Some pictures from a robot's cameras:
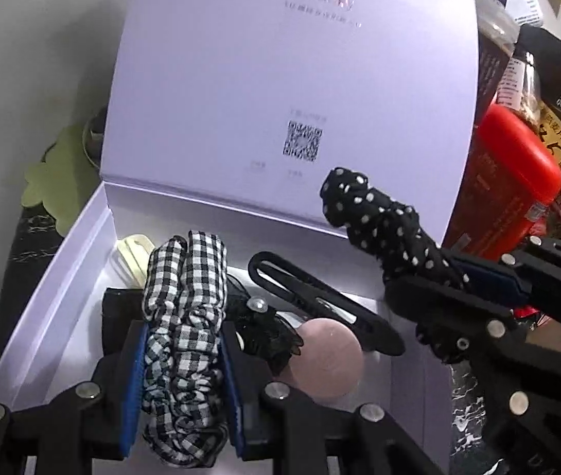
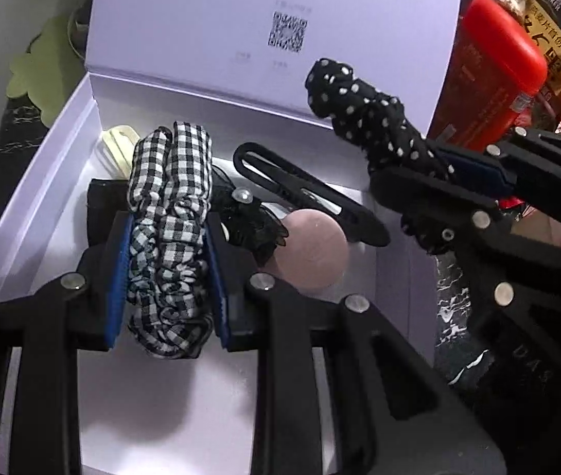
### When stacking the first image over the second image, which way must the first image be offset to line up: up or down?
up

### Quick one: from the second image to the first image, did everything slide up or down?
down

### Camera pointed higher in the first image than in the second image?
yes

